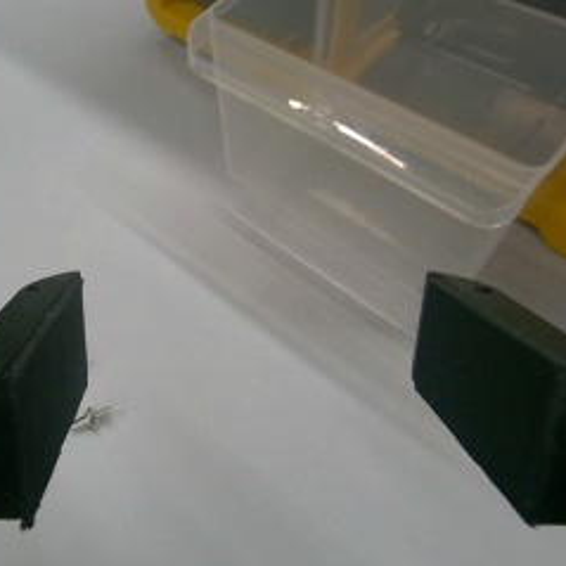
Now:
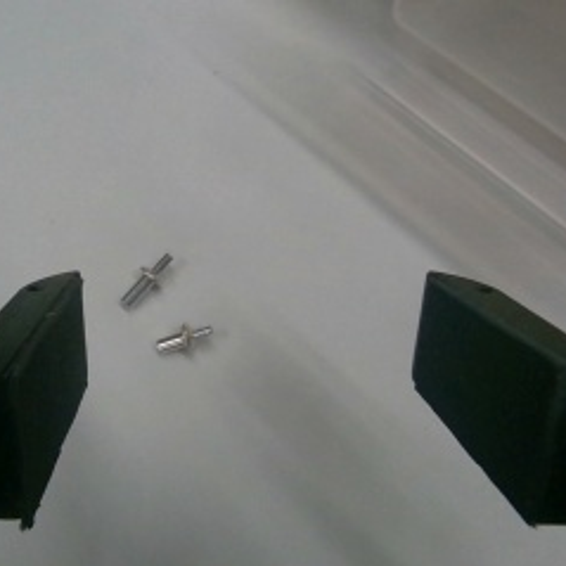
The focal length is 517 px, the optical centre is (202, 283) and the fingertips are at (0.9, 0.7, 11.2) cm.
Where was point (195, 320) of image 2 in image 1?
[99, 404]
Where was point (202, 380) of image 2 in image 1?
[105, 449]
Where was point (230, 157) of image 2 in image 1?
[127, 279]
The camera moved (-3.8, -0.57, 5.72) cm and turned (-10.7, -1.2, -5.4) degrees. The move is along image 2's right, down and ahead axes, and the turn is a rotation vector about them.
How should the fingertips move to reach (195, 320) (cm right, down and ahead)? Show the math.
Match in image 1: (99, 404)
Lens distortion: small
With the camera's turn undone = (99, 404) rotated by (10.7, 1.2, 5.4) degrees = (106, 296)
Shift in x = 106 - 195 = -89 px
Pixels from centre = 106 - 202 = -96 px
Depth = (focal length * move right - pixels from centre * move ahead) / shift = (517 * (-3.8) - (-96) * 5.72) / (-89) = (-1964.6 - (-549.12)) / (-89) = -1415.48 / (-89) = 15.9 cm
Right of the camera = (x - centre x) * depth / focal length = (195 - 202) * 15.9 / 517 = -0.2 cm
Down from the camera = (y - centre y) * depth / focal length = (320 - 283) * 15.9 / 517 = 1.1 cm
Offset = (right, down, depth) - fingertips = (-0.2, 1.1, 15.9) - (0.9, 0.7, 11.2) = (-1.1, 0.4, 4.7) cm
Would the fingertips close on that exact spot? no
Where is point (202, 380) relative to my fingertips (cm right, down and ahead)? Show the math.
Match in image 1: (105, 449)
Lens distortion: small
With the camera's turn undone = (105, 449) rotated by (10.7, 1.2, 5.4) degrees = (110, 338)
Shift in x = 110 - 202 = -92 px
Pixels from centre = 110 - 202 = -92 px
Depth = (focal length * move right - pixels from centre * move ahead) / shift = (517 * (-3.8) - (-92) * 5.72) / (-92) = (-1964.6 - (-526.24)) / (-92) = -1438.36 / (-92) = 15.6 cm
Right of the camera = (x - centre x) * depth / focal length = (202 - 202) * 15.6 / 517 = 0.0 cm
Down from the camera = (y - centre y) * depth / focal length = (380 - 283) * 15.6 / 517 = 2.9 cm
Offset = (right, down, depth) - fingertips = (0.0, 2.9, 15.6) - (0.9, 0.7, 11.2) = (-0.9, 2.2, 4.4) cm
Would the fingertips close on that exact spot? no
